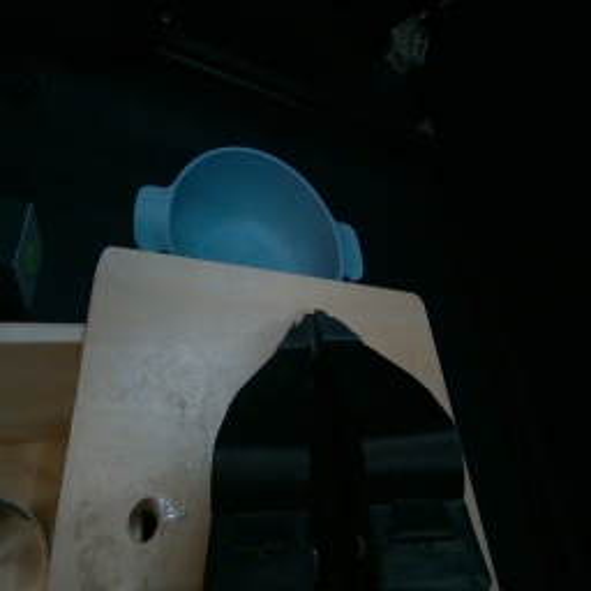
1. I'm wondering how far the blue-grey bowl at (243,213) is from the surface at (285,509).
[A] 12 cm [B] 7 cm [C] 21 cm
C
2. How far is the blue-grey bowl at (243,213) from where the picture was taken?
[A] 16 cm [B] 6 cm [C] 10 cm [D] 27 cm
D
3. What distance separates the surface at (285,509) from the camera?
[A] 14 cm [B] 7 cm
B
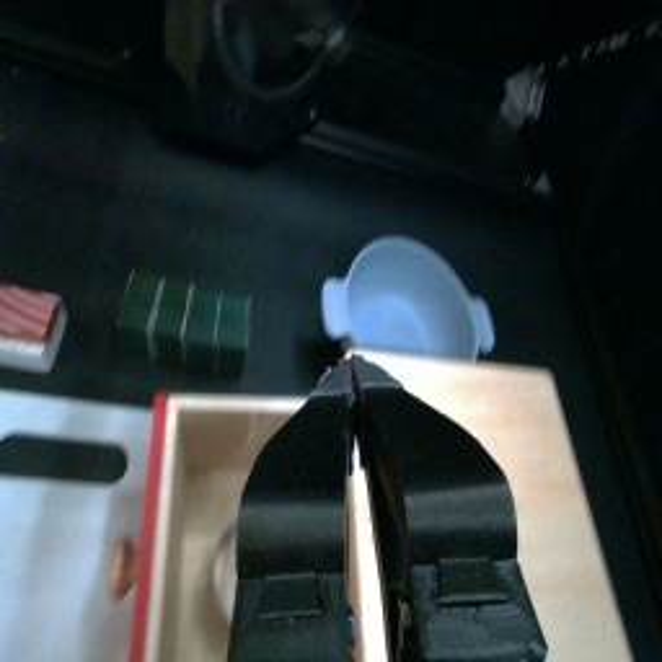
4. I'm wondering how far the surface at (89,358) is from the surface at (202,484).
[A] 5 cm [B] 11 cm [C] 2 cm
B
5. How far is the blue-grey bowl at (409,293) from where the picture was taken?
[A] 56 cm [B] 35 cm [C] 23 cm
B
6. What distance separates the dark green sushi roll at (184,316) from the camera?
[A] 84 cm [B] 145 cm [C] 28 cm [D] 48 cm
C
